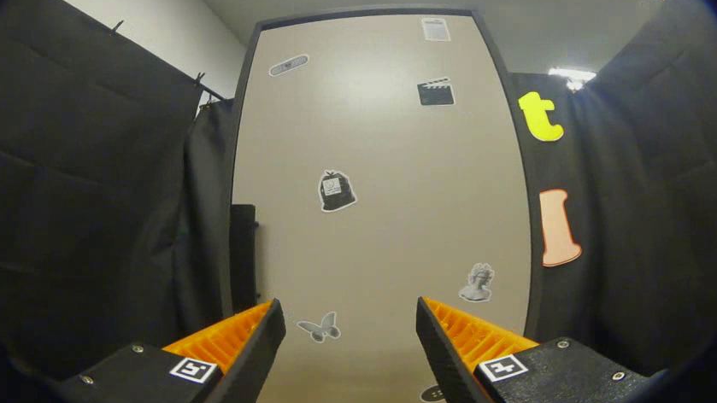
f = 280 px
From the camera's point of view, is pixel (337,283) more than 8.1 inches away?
Yes.

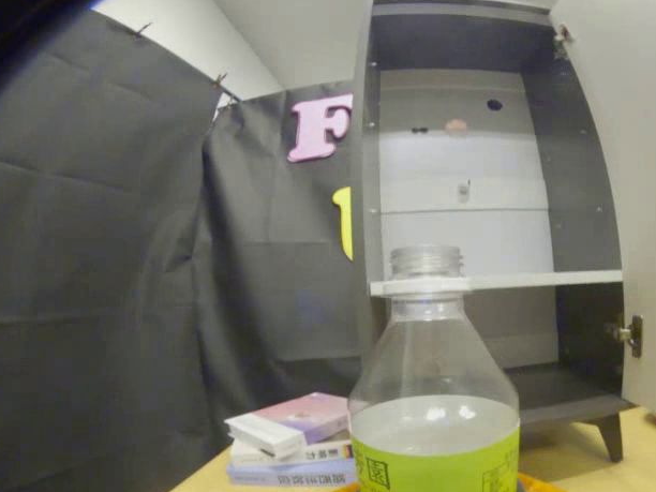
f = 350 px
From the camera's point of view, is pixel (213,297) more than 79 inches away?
No.

